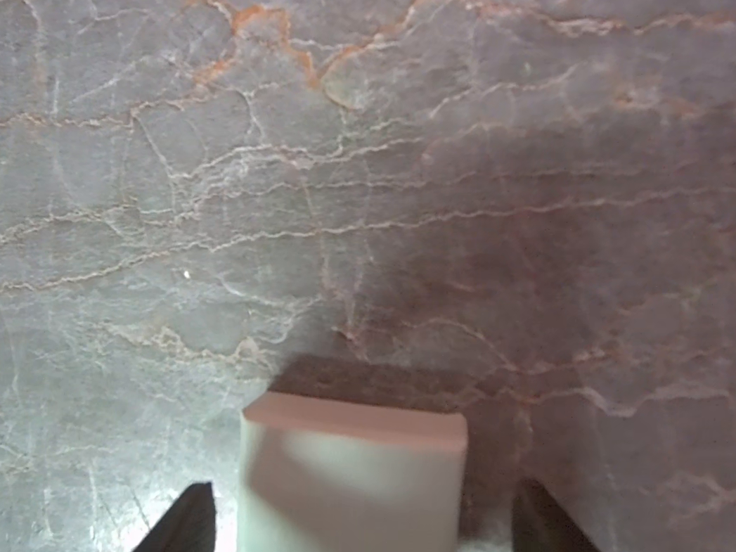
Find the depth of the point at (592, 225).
About 11.3 cm from the camera.

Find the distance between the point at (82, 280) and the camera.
Maybe 13.3 cm.

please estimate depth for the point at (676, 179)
Close to 11.0 cm.

